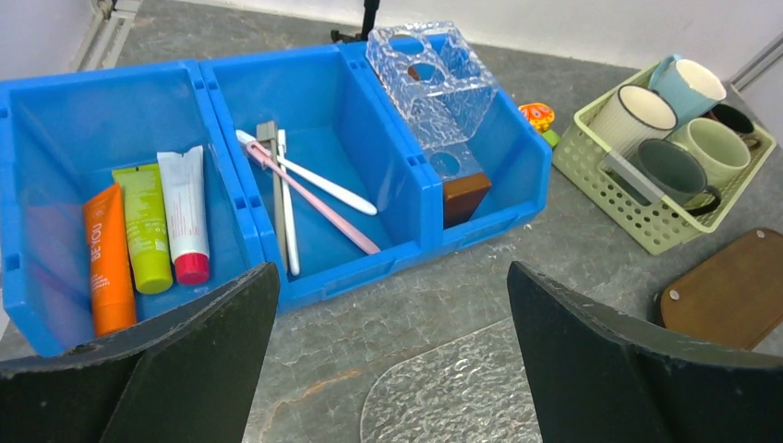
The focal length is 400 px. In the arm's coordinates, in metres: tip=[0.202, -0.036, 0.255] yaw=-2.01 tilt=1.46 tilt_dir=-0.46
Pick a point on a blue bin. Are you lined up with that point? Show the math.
Blue bin: pixel (297, 88)
Where the gripper would land if lowered vertically: (336, 391)
Offset right in the image ≈ -0.073 m
Offset up in the image ≈ 0.301 m
Image right, in the arm's axes = (cos(yaw), sin(yaw)) = (cos(-2.01), sin(-2.01)) = (-0.425, -0.905)
Image up, in the arm's axes = (-sin(yaw), cos(yaw)) = (0.905, -0.425)
Move = offset right × image right + offset up × image up = -0.073 × (-0.425, -0.905) + 0.301 × (0.905, -0.425) = (0.303, -0.062) m
Target = tip + move = (0.202, -0.036) + (0.303, -0.062) = (0.505, -0.098) m
Distance to move = √(0.303² + (-0.062)²) = 0.309 m
Lined up (within 0.02 m)? 0.309 ≥ 0.02, so no
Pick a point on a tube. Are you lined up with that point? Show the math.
Tube: pixel (180, 165)
Where the gripper would land if lowered vertically: (336, 391)
Offset right in the image ≈ -0.181 m
Offset up in the image ≈ 0.211 m
Image right, in the arm's axes = (cos(yaw), sin(yaw)) = (cos(-2.01), sin(-2.01)) = (-0.425, -0.905)
Image up, in the arm's axes = (-sin(yaw), cos(yaw)) = (0.905, -0.425)
Move = offset right × image right + offset up × image up = -0.181 × (-0.425, -0.905) + 0.211 × (0.905, -0.425) = (0.268, 0.074) m
Target = tip + move = (0.202, -0.036) + (0.268, 0.074) = (0.470, 0.038) m
Distance to move = √(0.268² + 0.074²) = 0.278 m
Lined up (within 0.02 m)? 0.278 ≥ 0.02, so no
